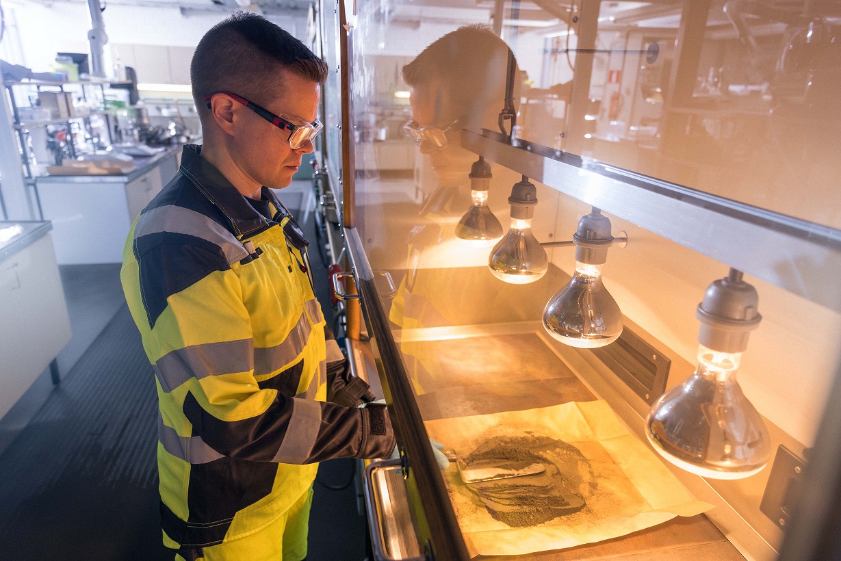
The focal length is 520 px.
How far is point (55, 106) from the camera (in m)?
5.109
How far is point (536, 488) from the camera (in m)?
1.021
